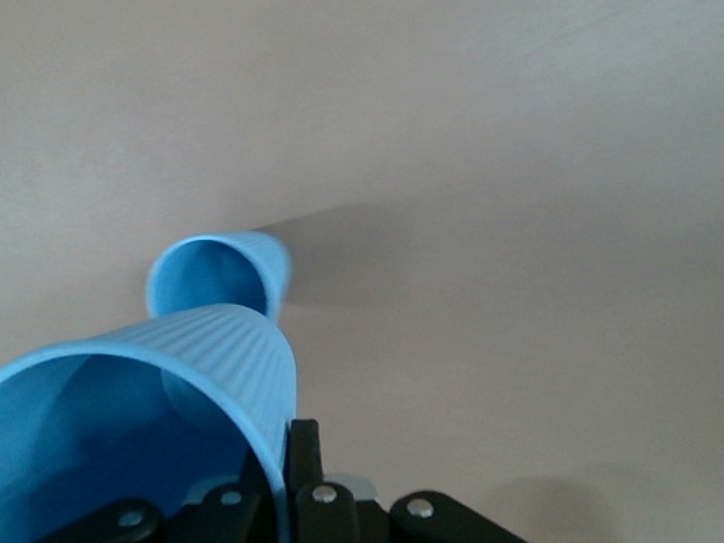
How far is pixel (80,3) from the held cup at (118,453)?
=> approx. 379 mm
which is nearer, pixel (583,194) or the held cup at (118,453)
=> the held cup at (118,453)
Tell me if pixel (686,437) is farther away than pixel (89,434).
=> yes
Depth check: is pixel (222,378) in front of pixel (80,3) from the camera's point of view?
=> yes
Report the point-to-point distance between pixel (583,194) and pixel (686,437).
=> approx. 207 mm
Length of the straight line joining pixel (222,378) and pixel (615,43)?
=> approx. 382 mm
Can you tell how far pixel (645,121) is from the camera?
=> approx. 407 mm
